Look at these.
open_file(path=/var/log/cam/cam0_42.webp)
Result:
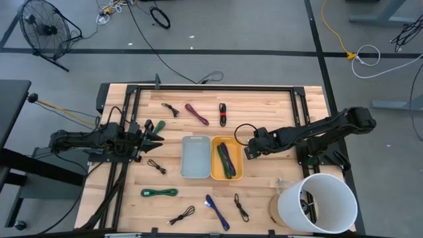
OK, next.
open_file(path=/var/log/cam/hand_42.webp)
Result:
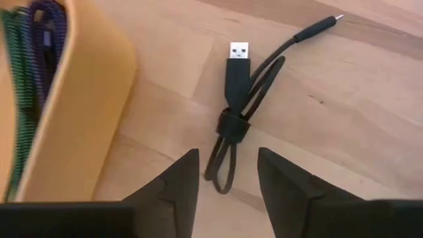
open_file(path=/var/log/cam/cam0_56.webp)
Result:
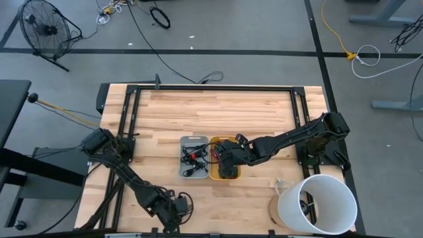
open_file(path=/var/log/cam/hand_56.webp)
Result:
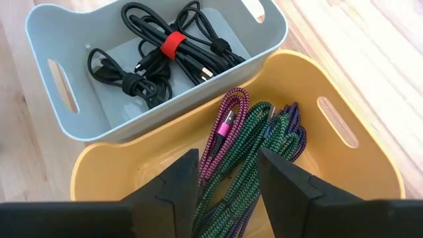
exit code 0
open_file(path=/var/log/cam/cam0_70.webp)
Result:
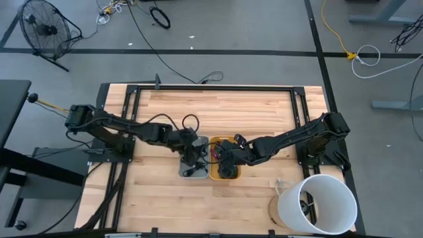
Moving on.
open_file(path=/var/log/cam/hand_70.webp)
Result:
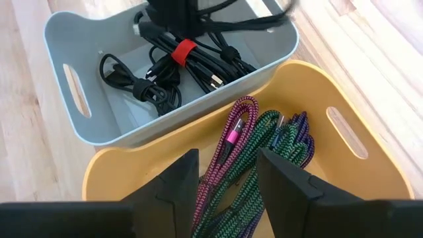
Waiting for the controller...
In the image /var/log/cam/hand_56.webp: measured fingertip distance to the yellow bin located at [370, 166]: 11.8 cm
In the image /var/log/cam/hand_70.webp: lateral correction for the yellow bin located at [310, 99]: right: 7.8 cm
